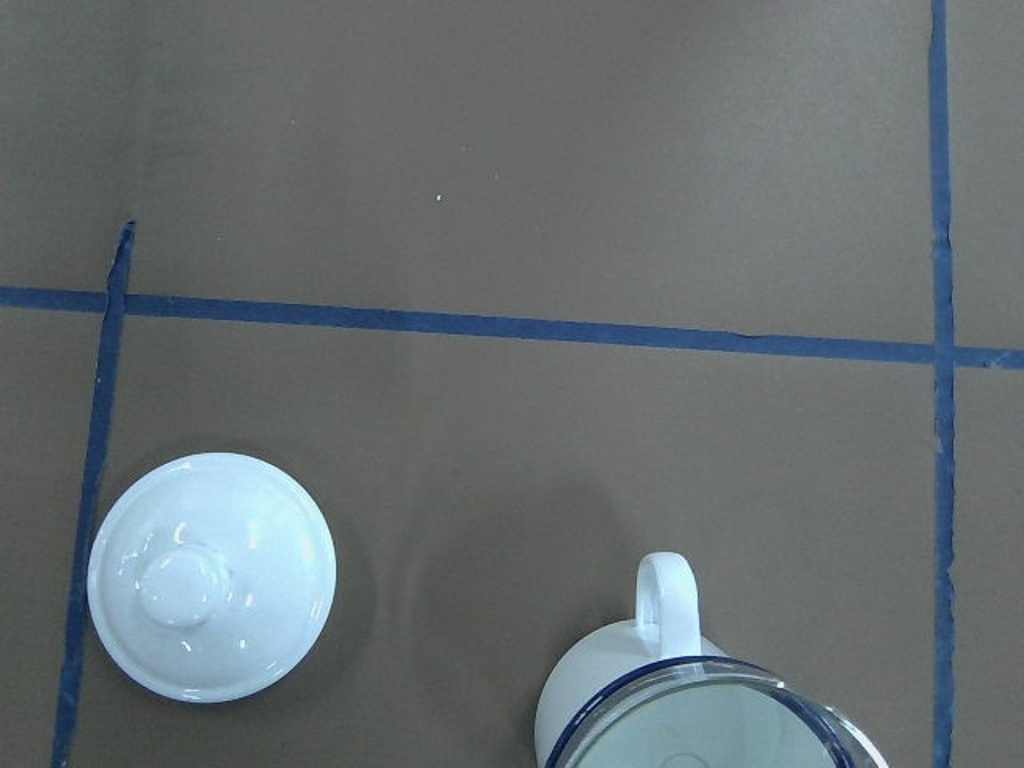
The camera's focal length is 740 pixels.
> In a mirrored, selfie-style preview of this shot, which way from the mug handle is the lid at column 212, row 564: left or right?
Right
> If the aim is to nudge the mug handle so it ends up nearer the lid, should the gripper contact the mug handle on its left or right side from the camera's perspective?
Right
